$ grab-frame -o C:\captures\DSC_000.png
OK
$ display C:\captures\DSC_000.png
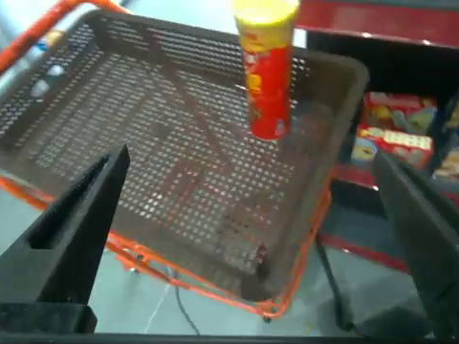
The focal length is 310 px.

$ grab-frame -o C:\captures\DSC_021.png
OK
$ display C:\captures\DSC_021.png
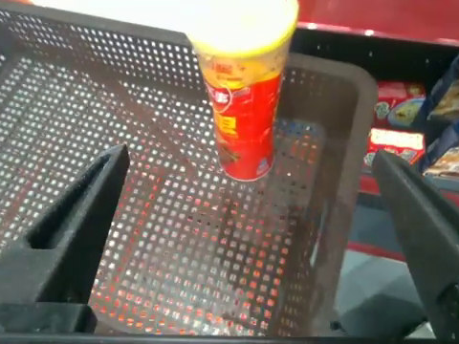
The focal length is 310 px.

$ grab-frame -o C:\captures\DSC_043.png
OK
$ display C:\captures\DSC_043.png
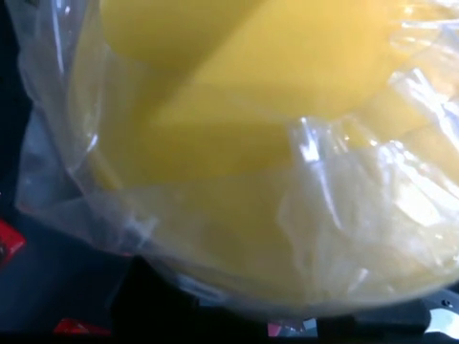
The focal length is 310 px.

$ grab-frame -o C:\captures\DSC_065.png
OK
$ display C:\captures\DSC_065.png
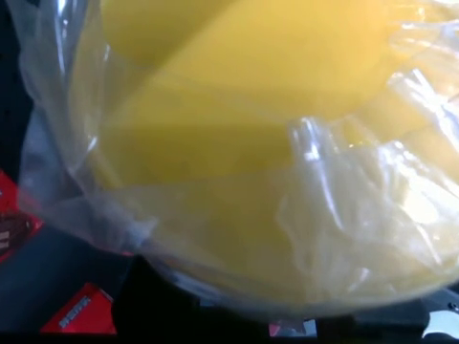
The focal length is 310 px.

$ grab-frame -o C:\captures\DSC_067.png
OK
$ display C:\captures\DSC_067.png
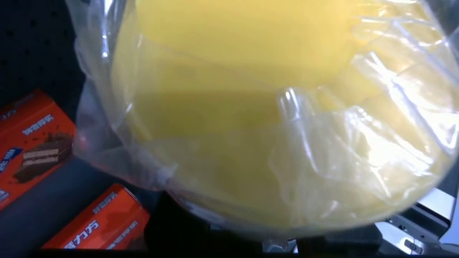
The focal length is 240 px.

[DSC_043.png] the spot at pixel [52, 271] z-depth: 311 millimeters
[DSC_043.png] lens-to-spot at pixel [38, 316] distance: 291 millimeters
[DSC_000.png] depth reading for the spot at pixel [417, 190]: 105 millimeters
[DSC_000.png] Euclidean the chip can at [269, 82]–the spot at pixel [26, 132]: 439 millimeters
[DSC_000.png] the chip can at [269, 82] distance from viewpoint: 359 millimeters
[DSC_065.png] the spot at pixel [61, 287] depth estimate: 312 millimeters
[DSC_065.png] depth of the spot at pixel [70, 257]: 328 millimeters
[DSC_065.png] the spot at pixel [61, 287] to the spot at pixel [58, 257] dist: 31 millimeters
